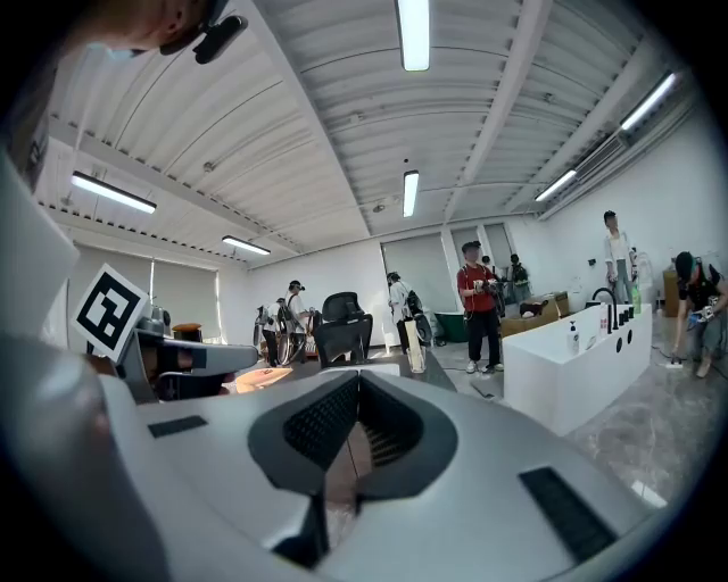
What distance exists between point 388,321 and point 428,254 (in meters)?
1.963

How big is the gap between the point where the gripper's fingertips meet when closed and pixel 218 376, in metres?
0.156

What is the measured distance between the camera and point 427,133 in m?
1.570

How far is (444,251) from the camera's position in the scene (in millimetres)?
4019

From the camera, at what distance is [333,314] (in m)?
1.156

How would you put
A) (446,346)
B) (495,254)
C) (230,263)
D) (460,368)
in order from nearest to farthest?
(460,368), (446,346), (495,254), (230,263)

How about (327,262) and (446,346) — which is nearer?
(446,346)

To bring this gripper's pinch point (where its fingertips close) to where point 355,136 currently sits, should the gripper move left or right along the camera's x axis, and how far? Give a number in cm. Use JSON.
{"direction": "left", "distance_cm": 7.8}

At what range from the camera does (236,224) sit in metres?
2.467

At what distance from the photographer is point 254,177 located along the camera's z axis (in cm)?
182.2

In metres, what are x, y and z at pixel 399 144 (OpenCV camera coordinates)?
(0.459, -1.795, 1.750)

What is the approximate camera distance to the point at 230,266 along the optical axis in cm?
429.1

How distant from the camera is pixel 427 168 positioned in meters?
2.213

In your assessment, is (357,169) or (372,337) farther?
(372,337)

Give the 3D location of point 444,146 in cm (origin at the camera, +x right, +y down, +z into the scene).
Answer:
(107.2, -188.9, 175.9)

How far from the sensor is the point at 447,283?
12.915 ft

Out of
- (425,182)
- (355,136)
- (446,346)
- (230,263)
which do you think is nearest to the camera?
(355,136)

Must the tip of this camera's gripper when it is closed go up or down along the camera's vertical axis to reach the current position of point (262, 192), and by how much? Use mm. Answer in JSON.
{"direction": "up", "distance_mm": 1483}

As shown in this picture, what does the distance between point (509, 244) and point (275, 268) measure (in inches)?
252.77

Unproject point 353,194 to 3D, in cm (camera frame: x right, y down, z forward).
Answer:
(-14.7, -141.5, 239.8)

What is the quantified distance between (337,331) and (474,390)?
161.5 centimetres

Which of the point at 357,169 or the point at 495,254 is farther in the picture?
the point at 495,254

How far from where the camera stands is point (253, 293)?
4.781 m

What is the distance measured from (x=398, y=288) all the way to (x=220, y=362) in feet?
9.302

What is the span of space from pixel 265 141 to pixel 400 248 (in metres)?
3.544

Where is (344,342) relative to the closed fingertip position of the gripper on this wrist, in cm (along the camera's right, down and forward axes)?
(-12.0, 31.1, 101.6)

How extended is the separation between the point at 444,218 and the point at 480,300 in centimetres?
270.8
